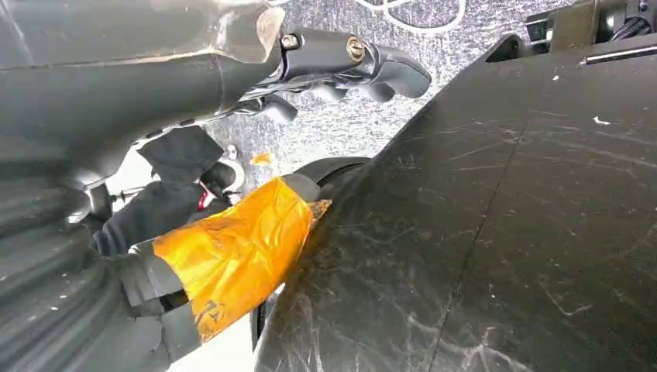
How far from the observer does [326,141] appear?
2.669 ft

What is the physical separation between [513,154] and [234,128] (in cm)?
102.7

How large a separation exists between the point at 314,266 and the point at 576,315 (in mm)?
54

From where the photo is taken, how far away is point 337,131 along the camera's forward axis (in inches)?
30.99

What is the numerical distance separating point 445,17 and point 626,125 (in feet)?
1.897

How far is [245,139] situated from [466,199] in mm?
990

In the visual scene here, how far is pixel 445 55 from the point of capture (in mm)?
576

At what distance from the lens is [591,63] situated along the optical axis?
0.354 ft

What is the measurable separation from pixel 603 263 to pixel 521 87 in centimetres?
7.6

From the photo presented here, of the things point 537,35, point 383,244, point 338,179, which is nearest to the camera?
point 383,244

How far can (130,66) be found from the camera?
7.1cm

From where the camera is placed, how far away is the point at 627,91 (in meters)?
0.084

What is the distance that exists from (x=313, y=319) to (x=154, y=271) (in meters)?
0.042

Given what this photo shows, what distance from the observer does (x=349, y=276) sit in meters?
0.076

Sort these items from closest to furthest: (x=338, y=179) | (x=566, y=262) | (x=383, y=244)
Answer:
(x=566, y=262) < (x=383, y=244) < (x=338, y=179)

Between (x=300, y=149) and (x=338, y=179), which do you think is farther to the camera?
(x=300, y=149)

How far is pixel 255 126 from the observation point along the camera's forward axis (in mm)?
972

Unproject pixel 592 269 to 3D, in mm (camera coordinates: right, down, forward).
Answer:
(42, 13, 52)

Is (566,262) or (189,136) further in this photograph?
(189,136)

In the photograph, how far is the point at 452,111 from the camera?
117 millimetres

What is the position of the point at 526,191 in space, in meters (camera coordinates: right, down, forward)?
(0.042, 0.001, 0.070)

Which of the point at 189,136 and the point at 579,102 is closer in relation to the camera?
the point at 579,102

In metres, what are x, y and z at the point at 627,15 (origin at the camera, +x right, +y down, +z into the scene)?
(0.124, -0.071, 0.138)
